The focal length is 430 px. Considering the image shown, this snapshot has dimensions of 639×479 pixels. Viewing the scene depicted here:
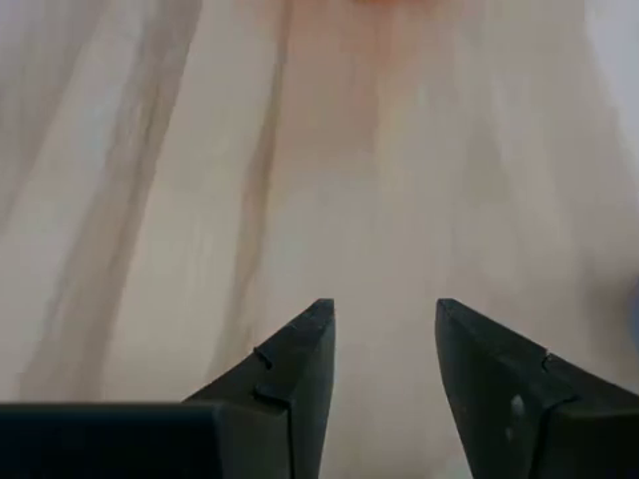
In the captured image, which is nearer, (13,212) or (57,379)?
(57,379)

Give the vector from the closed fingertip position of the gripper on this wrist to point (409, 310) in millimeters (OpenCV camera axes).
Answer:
(19, 9, 60)

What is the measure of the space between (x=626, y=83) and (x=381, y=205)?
19.2 cm

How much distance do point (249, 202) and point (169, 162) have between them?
0.125ft

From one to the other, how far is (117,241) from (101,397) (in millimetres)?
56

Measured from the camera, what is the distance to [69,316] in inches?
5.98

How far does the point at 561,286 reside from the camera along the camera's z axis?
18.3cm

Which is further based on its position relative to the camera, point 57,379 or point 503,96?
point 503,96

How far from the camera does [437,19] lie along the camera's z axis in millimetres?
255

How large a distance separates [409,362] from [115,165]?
141 mm

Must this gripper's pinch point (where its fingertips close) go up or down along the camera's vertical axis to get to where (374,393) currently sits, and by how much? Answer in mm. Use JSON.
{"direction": "down", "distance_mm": 36}

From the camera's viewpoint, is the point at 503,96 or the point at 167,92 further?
the point at 503,96

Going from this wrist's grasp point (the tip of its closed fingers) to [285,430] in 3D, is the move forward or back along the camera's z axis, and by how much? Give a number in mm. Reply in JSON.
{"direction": "back", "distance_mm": 52}

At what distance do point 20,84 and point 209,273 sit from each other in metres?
0.122

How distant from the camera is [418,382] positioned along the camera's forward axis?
0.513 feet

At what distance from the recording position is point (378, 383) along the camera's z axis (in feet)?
0.507

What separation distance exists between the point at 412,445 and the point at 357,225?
0.087m

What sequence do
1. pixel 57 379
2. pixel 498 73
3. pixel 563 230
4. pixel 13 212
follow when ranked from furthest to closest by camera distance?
1. pixel 498 73
2. pixel 563 230
3. pixel 13 212
4. pixel 57 379

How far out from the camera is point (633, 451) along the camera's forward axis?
0.137 ft

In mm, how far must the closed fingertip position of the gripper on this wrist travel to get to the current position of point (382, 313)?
60

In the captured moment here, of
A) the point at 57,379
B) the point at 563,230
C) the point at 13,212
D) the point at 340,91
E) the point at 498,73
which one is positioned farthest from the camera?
the point at 498,73

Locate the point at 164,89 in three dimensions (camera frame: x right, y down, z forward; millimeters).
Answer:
(-71, -69, 202)

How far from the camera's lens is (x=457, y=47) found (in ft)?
0.807

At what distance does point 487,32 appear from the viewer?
0.256 m

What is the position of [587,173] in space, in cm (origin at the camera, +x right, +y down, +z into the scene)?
(13.9, -3.4, 21.6)

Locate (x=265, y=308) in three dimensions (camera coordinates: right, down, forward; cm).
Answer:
(-2.0, 2.6, 16.2)

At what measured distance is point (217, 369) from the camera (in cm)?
15.0
